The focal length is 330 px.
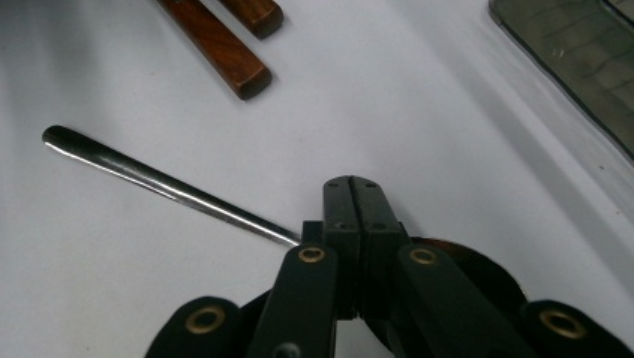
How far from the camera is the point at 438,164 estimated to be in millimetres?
116

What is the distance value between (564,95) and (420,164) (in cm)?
6.0

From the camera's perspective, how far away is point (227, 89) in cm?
13.6

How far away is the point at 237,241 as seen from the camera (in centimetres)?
11.3

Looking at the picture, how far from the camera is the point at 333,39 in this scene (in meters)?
0.139

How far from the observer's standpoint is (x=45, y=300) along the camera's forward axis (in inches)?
4.45

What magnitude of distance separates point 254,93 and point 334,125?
0.118ft

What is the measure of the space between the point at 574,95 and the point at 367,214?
96 millimetres

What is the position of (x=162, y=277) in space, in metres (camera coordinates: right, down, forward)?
(-0.053, 0.034, 0.112)

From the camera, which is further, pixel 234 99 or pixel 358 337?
pixel 234 99

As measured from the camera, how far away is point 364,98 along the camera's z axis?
128mm

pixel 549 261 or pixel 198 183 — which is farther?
pixel 198 183

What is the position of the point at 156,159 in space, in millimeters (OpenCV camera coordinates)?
(-63, -8, 128)

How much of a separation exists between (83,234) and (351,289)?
0.106 m

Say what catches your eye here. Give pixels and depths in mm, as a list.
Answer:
- slim metal utensil [162, 181]: 124 mm

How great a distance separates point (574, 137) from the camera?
114mm

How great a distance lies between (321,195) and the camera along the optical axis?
116mm
